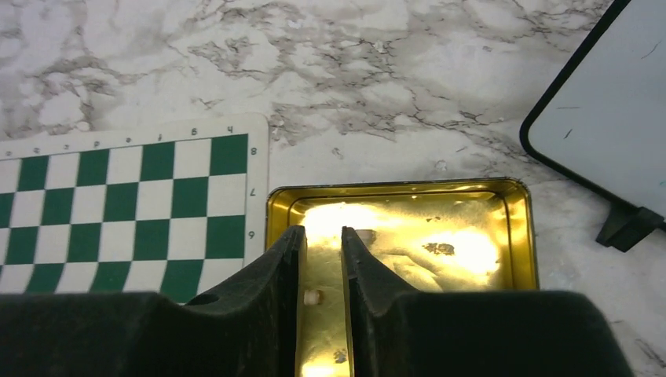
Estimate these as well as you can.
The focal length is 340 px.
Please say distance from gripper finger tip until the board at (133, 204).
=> around 25.2 cm
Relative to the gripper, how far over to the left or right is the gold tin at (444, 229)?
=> right by 8.9 cm
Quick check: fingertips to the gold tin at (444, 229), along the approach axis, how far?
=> around 6.2 cm
